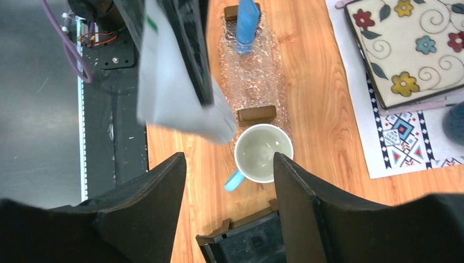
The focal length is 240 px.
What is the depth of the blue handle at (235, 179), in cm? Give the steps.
Physical span: about 3.4 cm
Edges: (227, 191), (241, 172)
Apparent span = sqrt((241 - 227)^2 + (191 - 172)^2) = 24 px
Distance from the camera = focal length * physical span / apparent span = 240 * 3.4 / 24 = 34.0 cm
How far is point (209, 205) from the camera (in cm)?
43.1
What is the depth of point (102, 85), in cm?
45.7
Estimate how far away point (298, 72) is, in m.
0.45
